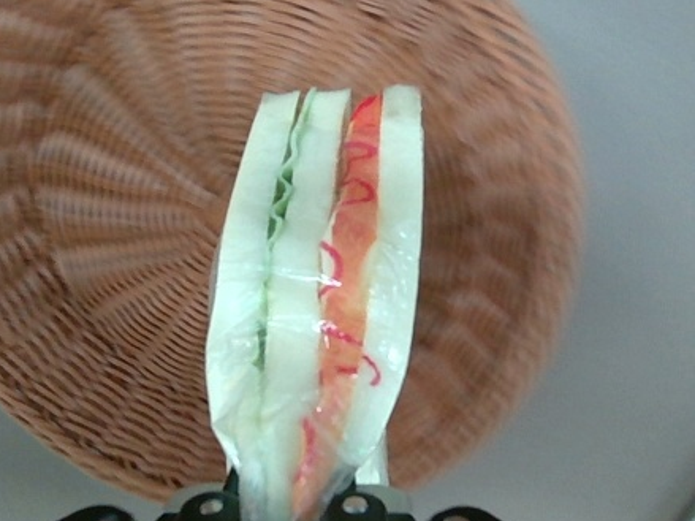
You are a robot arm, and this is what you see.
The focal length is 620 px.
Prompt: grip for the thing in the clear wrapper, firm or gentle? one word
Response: Gentle

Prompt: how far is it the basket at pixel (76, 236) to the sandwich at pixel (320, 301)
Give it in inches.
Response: About 8.8 inches, straight-line.

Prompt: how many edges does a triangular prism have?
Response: Nine edges

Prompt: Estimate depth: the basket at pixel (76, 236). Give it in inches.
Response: Close to 12.4 inches.

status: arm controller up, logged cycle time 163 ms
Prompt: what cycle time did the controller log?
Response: The logged cycle time is 163 ms.

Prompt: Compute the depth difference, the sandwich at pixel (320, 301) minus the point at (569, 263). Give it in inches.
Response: Roughly -4.5 inches.

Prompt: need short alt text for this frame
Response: Wrapped sandwich over a woven basket

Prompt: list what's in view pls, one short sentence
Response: There's a wrapped sandwich, a round brown woven basket, a grey surface and part of a black gripper.

